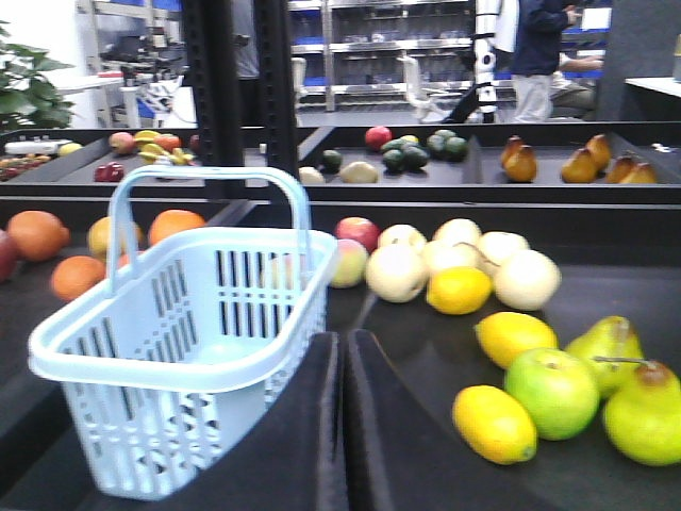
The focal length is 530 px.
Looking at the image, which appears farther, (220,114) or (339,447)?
(220,114)

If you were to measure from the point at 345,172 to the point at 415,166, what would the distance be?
288 millimetres

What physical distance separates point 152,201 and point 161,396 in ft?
2.39

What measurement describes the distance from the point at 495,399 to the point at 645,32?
2.94m

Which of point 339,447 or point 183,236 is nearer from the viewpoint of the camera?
point 339,447

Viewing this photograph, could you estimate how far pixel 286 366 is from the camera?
422mm

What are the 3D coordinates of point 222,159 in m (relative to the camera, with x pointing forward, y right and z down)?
(1.029, -0.226, -0.158)

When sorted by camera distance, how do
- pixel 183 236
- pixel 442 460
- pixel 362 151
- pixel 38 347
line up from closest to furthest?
1. pixel 442 460
2. pixel 38 347
3. pixel 183 236
4. pixel 362 151

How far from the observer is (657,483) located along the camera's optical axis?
44.1 cm

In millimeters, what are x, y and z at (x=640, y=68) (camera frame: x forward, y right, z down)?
(2809, 1599, -910)

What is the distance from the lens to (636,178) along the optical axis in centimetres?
105.5

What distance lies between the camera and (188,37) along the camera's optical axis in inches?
37.08

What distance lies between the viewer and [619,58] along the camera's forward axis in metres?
2.81

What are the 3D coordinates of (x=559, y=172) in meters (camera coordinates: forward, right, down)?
(1.337, 0.558, -0.170)

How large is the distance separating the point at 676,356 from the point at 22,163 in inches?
67.29

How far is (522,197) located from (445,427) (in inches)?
24.13

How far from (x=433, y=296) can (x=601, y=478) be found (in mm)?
296

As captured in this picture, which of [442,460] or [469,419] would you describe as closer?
[442,460]

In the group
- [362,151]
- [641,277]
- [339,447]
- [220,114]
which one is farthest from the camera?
[362,151]

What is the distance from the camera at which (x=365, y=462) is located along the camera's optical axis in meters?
0.07

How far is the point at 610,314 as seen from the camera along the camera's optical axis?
27.54 inches

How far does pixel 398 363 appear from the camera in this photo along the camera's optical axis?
61.8 centimetres

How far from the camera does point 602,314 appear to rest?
70.0 cm
